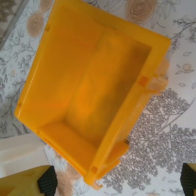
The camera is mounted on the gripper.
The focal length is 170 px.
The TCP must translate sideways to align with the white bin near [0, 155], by 14.8 cm left.
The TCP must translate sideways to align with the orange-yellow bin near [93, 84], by 3.2 cm left.
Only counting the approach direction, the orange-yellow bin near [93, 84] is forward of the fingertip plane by 16.0 cm.
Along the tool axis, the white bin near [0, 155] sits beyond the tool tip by 10.2 cm.
